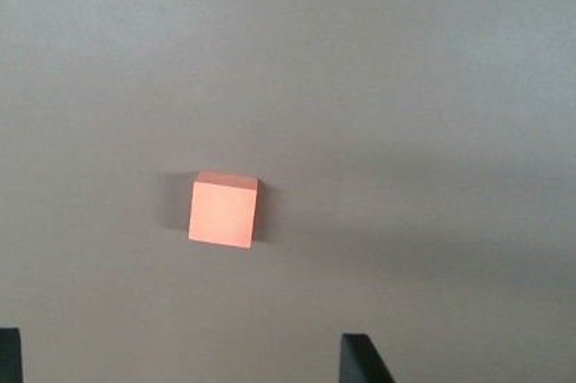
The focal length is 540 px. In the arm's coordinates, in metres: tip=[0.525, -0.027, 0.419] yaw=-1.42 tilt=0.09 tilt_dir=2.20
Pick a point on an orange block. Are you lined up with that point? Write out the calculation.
Orange block: pixel (225, 199)
Where the gripper would land: (236, 164)
Error right in the image ≈ -0.009 m
Error up in the image ≈ -0.026 m
Image right, in the arm's axes = (cos(yaw), sin(yaw)) = (cos(-1.42), sin(-1.42)) = (0.150, -0.989)
Image up, in the arm's axes = (-sin(yaw), cos(yaw)) = (0.989, 0.150)
Move = error right × image right + error up × image up = -0.009 × (0.150, -0.989) + (-0.026) × (0.989, 0.150) = (-0.027, 0.005) m
Target = tip + move = (0.525, -0.027) + (-0.027, 0.005) = (0.498, -0.022) m
Distance to move = √((-0.027)² + 0.005²) = 0.027 m
Lined up (within 0.02 m)? 0.027 ≥ 0.02, so no
